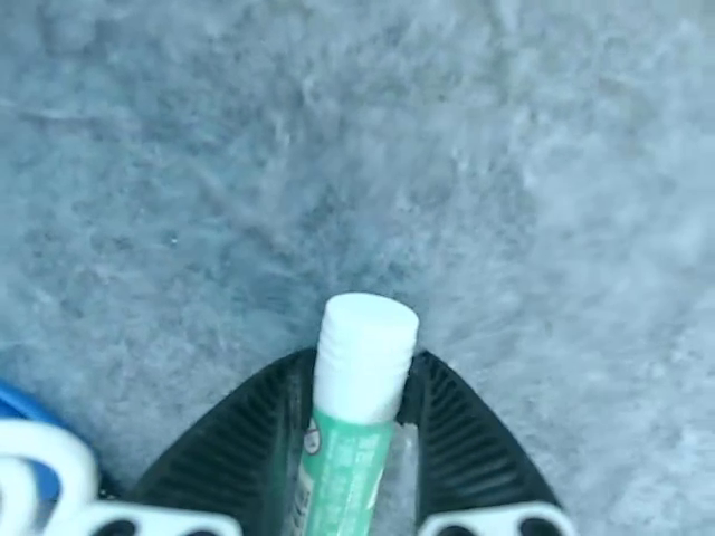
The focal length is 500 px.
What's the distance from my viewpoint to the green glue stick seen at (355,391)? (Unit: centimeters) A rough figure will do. about 11 centimeters
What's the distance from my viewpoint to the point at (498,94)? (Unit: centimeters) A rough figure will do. about 11 centimeters
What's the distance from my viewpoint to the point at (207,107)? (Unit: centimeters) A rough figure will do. about 12 centimeters
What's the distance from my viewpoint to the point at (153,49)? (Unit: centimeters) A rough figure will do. about 11 centimeters
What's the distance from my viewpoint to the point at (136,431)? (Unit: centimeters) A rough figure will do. about 15 centimeters
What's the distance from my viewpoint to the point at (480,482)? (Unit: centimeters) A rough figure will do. about 9 centimeters
